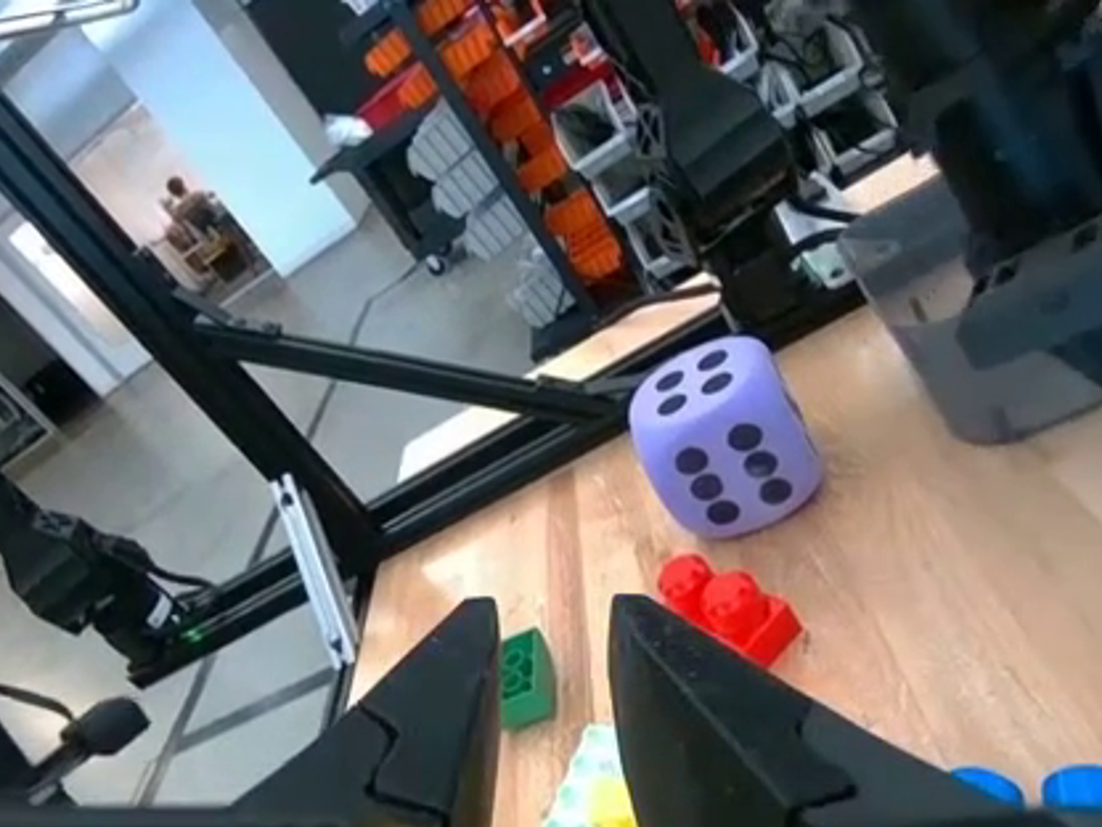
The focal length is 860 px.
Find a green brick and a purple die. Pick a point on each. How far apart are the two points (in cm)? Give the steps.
Green brick: pixel (525, 674), depth ~ 45.3 cm
Purple die: pixel (729, 436), depth ~ 42.6 cm
Gap in the image plane ~ 16.0 cm
Depth gap = 45.3 - 42.6 = 2.7 cm
Total distance = sqrt(gap in the image plane**2 + depth gap**2) = sqrt(16.0**2 + 2.7**2) = 16.2 cm
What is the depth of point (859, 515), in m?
0.424
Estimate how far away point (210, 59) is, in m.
5.066
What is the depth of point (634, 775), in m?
0.093
